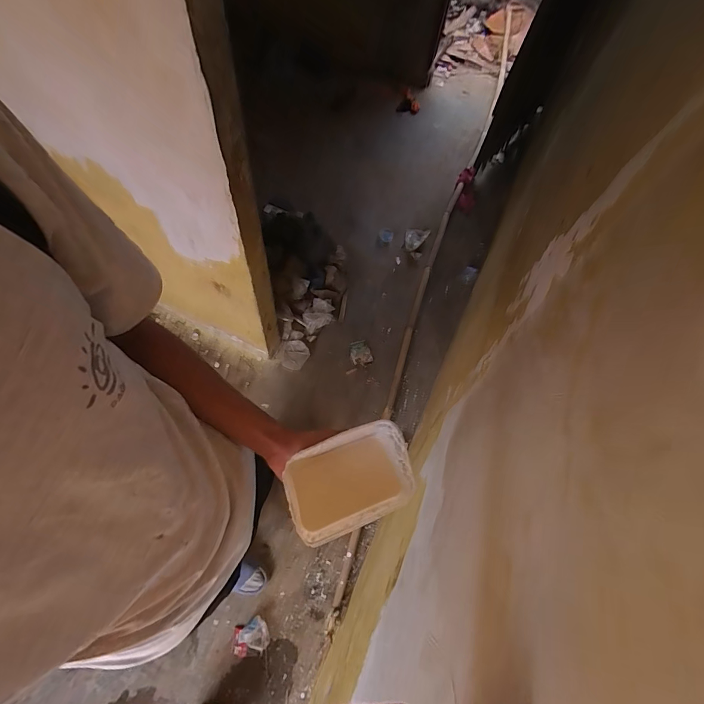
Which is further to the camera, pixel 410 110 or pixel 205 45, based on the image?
pixel 410 110

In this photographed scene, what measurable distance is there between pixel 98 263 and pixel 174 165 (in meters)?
0.759

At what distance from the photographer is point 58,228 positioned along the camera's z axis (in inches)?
9.47

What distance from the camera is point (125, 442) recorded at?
0.955 feet

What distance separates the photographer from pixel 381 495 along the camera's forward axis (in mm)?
1364

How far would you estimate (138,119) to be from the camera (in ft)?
2.740

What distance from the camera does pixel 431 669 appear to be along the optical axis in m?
0.435

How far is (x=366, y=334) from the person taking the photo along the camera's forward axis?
1676 millimetres

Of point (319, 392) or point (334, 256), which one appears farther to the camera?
point (334, 256)

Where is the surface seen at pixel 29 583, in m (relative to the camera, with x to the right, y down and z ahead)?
(-0.209, 0.151, 0.225)

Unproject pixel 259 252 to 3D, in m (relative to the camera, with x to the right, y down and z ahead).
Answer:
(-0.267, -0.281, 1.079)

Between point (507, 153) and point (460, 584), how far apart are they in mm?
2487

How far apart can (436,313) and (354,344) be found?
440 mm

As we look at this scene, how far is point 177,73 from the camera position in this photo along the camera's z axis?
690mm

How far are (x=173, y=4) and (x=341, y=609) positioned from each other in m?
1.533

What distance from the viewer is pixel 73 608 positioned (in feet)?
0.871

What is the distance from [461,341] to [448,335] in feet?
1.173

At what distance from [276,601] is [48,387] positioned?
4.214 ft

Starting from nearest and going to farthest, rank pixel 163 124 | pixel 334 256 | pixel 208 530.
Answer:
pixel 208 530, pixel 163 124, pixel 334 256

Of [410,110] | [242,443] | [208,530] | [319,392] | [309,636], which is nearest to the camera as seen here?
[208,530]

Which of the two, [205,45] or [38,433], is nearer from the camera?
[38,433]

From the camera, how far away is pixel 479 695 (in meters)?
0.320

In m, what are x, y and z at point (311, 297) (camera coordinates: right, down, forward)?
(-0.181, -0.238, 1.657)
